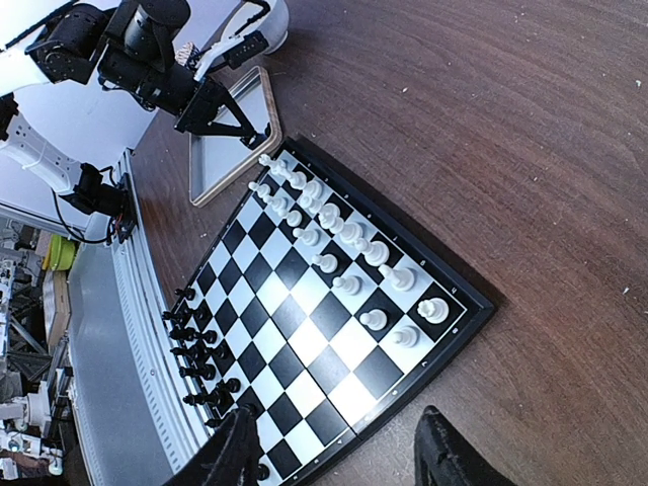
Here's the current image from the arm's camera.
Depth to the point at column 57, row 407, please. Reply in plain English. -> 698 mm from the camera.
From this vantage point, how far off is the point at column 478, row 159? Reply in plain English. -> The point at column 478, row 159 sits about 257 mm away.
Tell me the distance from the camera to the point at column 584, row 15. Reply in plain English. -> Around 216 mm.
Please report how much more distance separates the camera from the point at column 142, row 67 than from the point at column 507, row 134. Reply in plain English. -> About 51 mm.
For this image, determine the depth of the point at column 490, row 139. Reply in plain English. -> 254 mm, roughly.
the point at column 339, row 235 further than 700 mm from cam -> no
